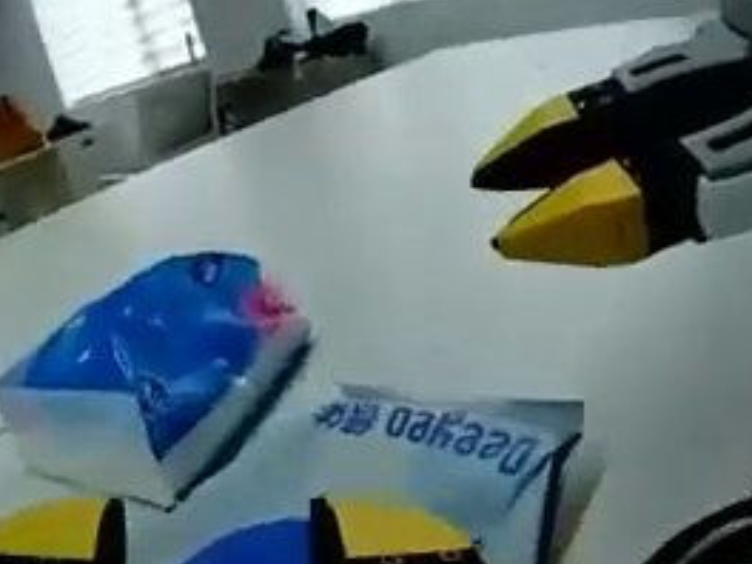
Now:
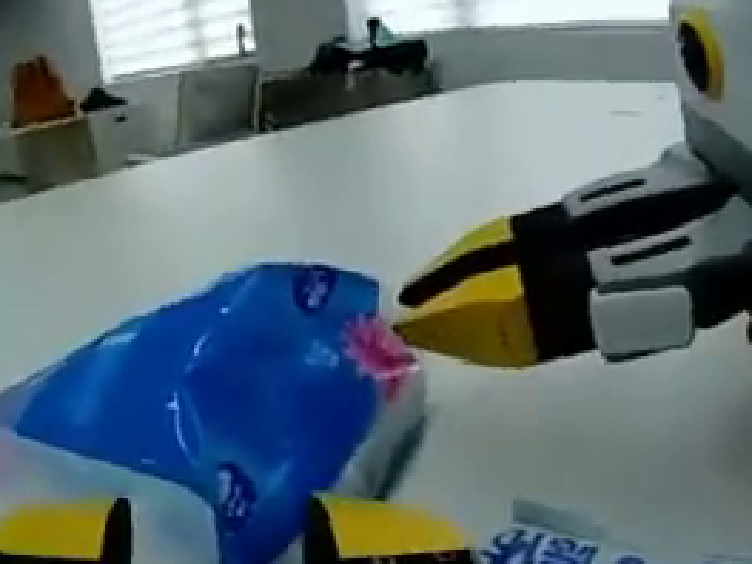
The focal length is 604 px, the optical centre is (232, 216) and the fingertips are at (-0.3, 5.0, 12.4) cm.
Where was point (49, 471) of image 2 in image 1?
[56, 407]
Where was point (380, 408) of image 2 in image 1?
[263, 344]
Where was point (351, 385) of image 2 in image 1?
[238, 332]
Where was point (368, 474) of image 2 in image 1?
[258, 384]
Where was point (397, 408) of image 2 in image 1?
[277, 343]
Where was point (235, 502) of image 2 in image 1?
[155, 400]
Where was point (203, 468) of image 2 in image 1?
[133, 380]
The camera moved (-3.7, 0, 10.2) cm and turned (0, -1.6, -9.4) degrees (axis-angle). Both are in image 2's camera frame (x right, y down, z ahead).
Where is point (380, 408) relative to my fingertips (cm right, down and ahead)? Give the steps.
Same point in image 1: (263, 344)
Lens distortion: too large to triangulate
Depth ≈ 19.0 cm
Right of the camera ≈ 4.9 cm
Down from the camera ≈ 6.4 cm
Offset = (right, down, depth) - fingertips = (4.9, 6.4, 19.0) - (-0.3, 5.0, 12.4) = (5.2, 1.4, 6.6) cm
Is that point where the fingertips would close? no
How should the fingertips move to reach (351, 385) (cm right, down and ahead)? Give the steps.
Same point in image 1: (238, 332)
Lens distortion: small
With the camera's turn undone = (238, 332) rotated by (0, 1.6, 9.4) degrees = (236, 333)
Disparity in x = 236 - 351 = -115 px
Pixels from centre = 236 - 232 = 4 px
Depth = (focal length · move right - pixels from centre · move ahead) / disparity = (604 · (-3.7) - 4 · 10.2) / (-115) = (-2234.8 - 40.8) / (-115) = -2275.6 / (-115) = 19.8 cm
Right of the camera ≈ 4.1 cm
Down from the camera ≈ 5.8 cm
Offset = (right, down, depth) - fingertips = (4.1, 5.8, 19.8) - (-0.3, 5.0, 12.4) = (4.4, 0.8, 7.4) cm
Is that point where the fingertips would close? no
